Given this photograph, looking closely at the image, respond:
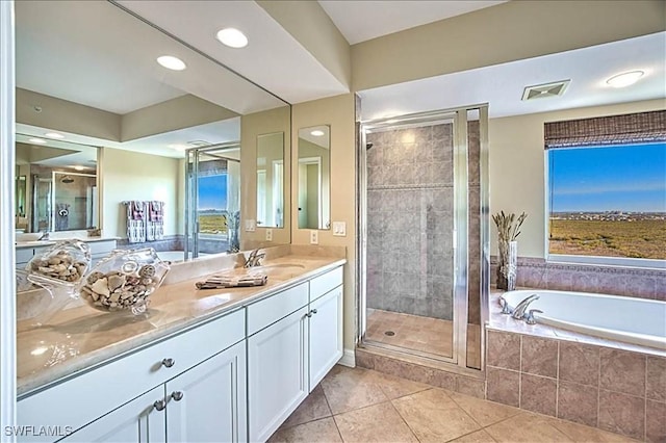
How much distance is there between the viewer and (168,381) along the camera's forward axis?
100 cm

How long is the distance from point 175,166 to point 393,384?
2.09 metres

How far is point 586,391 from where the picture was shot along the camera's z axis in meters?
1.80

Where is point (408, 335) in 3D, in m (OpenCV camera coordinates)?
(0.71, 1.08, 2.84)

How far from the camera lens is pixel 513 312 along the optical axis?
7.55ft

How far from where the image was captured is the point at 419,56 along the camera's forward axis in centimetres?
218

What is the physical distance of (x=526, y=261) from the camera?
3094mm

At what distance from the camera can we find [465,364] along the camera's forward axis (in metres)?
2.22

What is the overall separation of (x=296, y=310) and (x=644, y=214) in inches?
129

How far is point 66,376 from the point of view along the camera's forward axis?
0.74m

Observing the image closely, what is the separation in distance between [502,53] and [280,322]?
7.08ft

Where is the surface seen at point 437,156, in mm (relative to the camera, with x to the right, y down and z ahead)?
(1051, -654, 3016)

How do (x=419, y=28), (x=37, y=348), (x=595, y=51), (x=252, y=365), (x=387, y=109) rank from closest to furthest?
1. (x=37, y=348)
2. (x=252, y=365)
3. (x=595, y=51)
4. (x=419, y=28)
5. (x=387, y=109)

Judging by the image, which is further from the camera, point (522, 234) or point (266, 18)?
point (522, 234)

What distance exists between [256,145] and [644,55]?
265 cm

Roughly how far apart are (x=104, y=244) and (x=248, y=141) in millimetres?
1250

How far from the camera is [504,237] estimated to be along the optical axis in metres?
3.02

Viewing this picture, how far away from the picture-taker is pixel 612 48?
69.6 inches

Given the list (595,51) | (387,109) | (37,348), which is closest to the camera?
(37,348)

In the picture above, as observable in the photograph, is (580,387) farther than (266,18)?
Yes

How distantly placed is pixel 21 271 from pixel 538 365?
2.65 meters

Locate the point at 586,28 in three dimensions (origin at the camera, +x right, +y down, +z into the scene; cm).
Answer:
(148, -113, 175)

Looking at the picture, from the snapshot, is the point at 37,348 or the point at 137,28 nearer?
the point at 37,348
